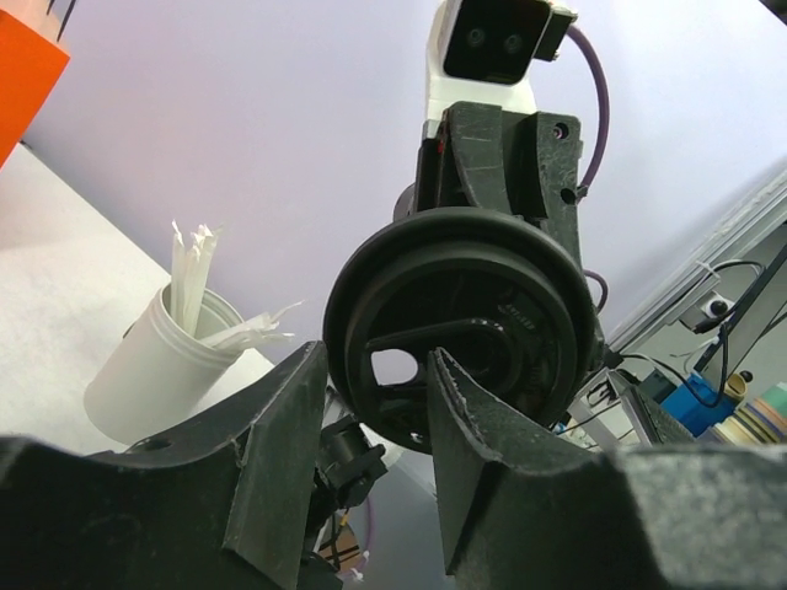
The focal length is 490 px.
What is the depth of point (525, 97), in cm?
23.7
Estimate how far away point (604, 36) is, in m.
0.717
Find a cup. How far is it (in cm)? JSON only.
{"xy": [160, 371], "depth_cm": 47.4}
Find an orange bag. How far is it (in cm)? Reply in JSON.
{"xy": [33, 60], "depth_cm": 45.5}
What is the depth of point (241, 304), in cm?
88.0
